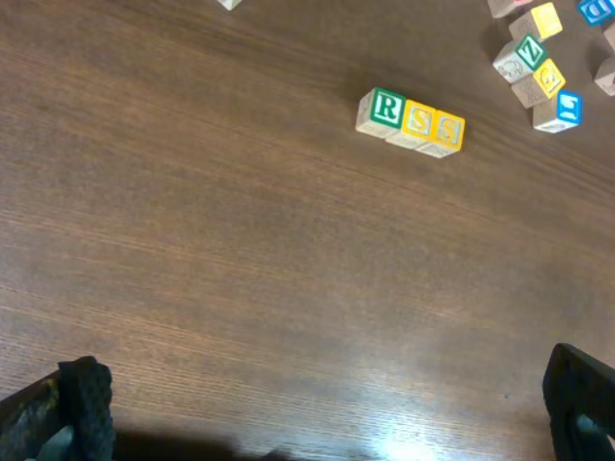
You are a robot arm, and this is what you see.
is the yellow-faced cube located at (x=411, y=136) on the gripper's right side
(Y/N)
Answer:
Y
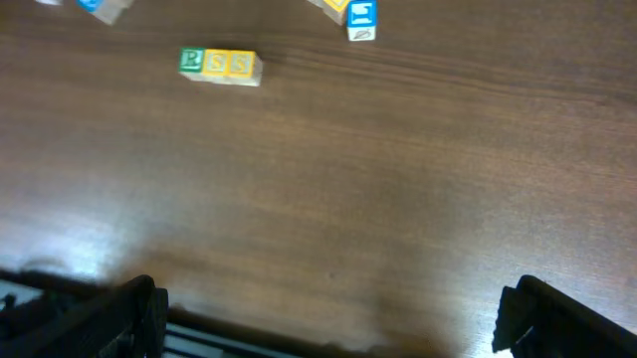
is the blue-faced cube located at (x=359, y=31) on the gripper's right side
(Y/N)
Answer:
Y
